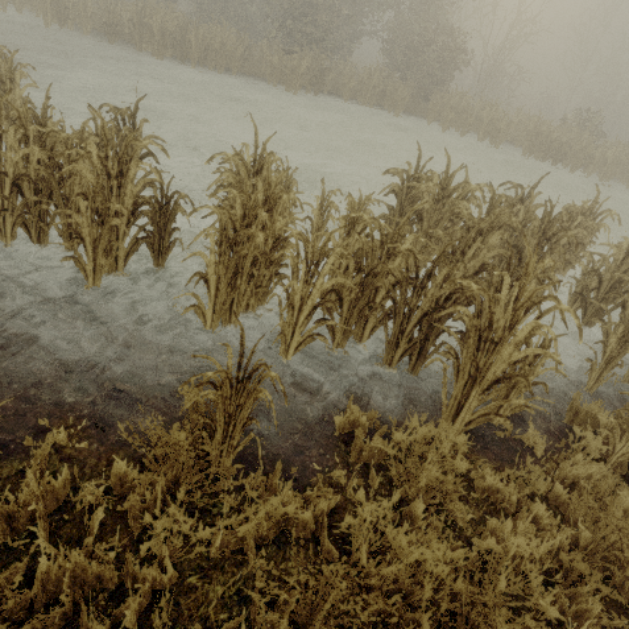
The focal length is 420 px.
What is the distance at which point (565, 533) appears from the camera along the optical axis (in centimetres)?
333

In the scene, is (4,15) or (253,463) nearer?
(253,463)

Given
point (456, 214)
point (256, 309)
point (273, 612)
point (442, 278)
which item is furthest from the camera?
point (456, 214)

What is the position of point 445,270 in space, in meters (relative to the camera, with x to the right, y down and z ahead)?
(1.32, -0.45, 4.16)

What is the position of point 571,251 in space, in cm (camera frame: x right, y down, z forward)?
(506, -126, 799)

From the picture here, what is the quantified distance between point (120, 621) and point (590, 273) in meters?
7.36

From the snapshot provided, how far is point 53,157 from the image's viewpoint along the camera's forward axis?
4610mm

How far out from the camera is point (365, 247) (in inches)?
177

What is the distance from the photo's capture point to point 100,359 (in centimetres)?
416

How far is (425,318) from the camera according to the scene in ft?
15.1

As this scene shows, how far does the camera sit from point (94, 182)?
14.6 feet

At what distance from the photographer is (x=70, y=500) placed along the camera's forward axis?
3.08m

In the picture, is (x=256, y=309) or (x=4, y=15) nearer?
(x=256, y=309)

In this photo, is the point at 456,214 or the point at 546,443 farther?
the point at 456,214

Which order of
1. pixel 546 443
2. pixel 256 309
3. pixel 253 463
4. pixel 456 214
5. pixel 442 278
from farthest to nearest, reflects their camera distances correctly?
1. pixel 456 214
2. pixel 256 309
3. pixel 546 443
4. pixel 442 278
5. pixel 253 463

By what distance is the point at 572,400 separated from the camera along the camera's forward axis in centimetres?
475

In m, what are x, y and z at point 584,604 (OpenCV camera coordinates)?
(1.86, 1.97, 3.03)

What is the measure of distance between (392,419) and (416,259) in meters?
1.62

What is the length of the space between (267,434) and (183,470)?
1010mm

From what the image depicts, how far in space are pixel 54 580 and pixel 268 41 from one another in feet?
72.0

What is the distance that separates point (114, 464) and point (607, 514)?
12.7 feet

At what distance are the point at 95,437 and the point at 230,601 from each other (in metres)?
1.58
